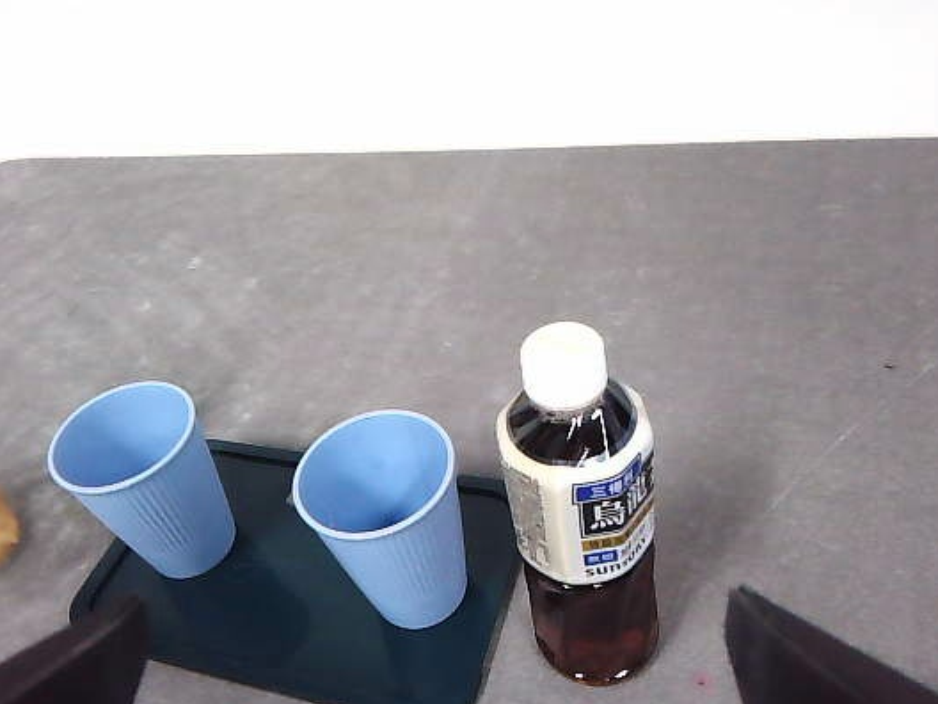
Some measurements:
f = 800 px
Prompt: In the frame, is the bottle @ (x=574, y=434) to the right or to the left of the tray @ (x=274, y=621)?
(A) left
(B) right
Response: B

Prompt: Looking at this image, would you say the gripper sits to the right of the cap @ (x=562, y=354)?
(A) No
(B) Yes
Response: A

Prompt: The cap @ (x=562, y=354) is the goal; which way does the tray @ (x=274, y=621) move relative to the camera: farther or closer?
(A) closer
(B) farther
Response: A

